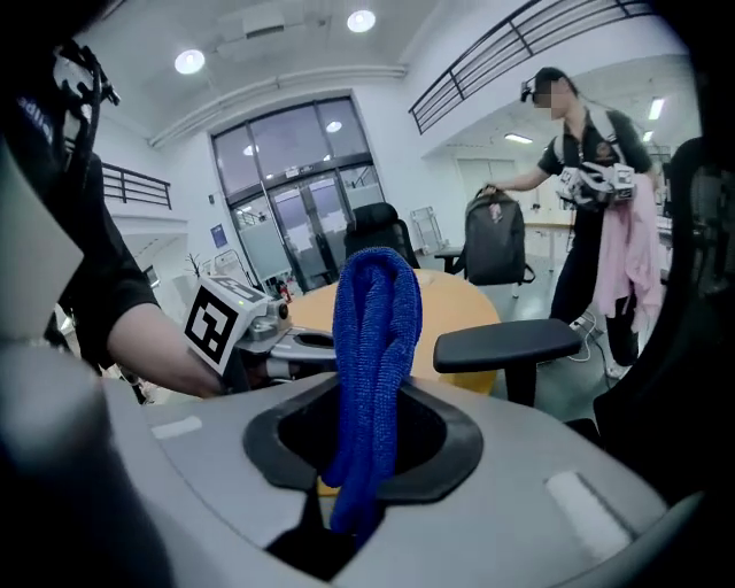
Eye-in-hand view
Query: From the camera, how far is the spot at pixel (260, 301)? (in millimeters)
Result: 164
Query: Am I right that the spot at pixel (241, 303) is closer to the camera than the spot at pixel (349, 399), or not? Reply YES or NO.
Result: NO
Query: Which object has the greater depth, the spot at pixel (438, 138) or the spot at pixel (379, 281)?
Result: spot at pixel (438, 138)
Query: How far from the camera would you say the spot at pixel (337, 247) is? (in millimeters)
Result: 3974
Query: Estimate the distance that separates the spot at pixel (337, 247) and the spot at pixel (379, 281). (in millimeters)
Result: 4039
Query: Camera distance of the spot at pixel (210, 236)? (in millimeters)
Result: 2928
